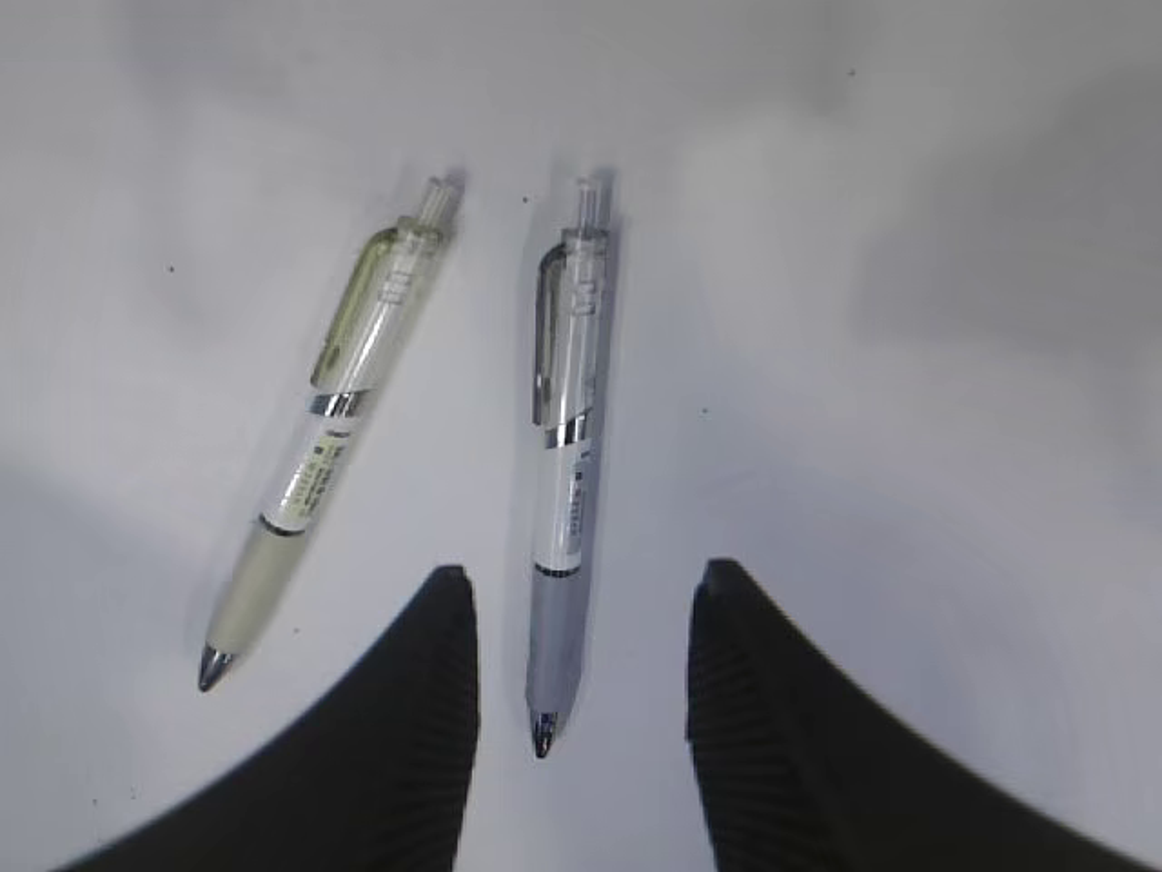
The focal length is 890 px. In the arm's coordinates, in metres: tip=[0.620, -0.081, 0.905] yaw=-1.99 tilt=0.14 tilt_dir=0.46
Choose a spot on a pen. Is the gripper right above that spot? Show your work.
Pen: at (396, 258)
Going straight down, the gripper lands at: (611, 366)
Offset right in the picture ~ -0.050 m
Offset up in the picture ~ 0.026 m
Picture right, in the arm's axes = (cos(yaw), sin(yaw)) = (cos(-1.99), sin(-1.99)) = (-0.407, -0.913)
Picture up, in the arm's axes = (-sin(yaw), cos(yaw)) = (0.913, -0.407)
Move = offset right * picture right + offset up * picture up = -0.050 * (-0.407, -0.913) + 0.026 * (0.913, -0.407) = (0.044, 0.035) m
Target = tip + move = (0.620, -0.081) + (0.044, 0.035) = (0.664, -0.046) m
Distance to move = sqrt(0.044**2 + 0.035**2) = 0.056 m
Lined up (within 0.02 m)? 0.056 >= 0.02, so no
